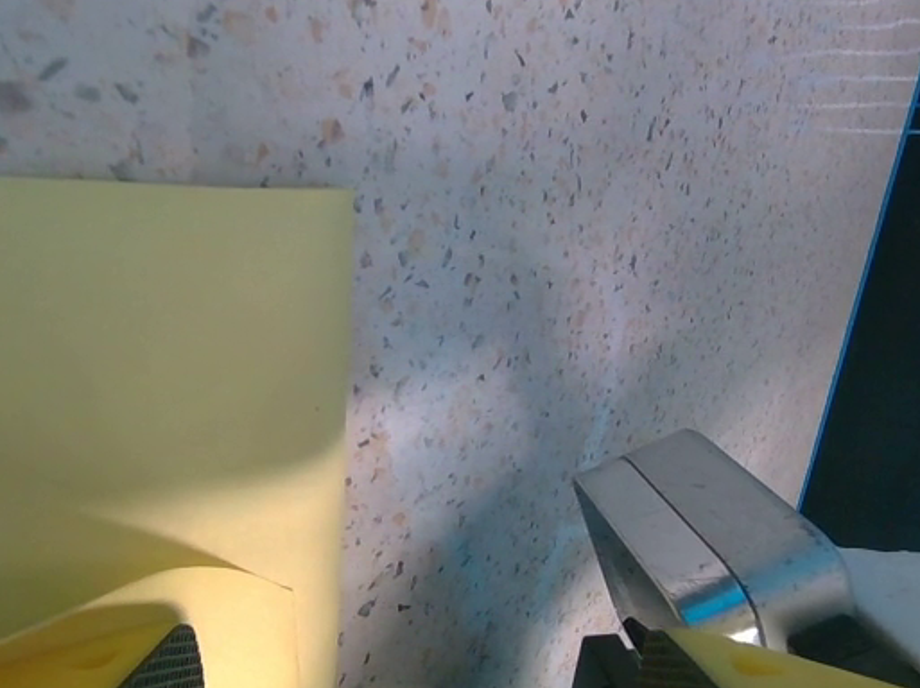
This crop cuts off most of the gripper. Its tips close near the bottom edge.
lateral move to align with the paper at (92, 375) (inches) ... 1.4 left
